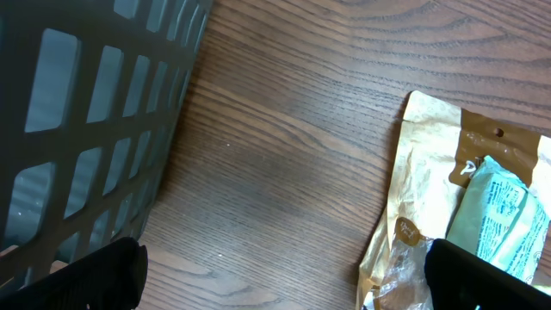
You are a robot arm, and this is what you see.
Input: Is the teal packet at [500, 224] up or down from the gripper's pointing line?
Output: Down.
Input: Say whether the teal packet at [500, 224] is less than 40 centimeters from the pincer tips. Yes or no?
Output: Yes.
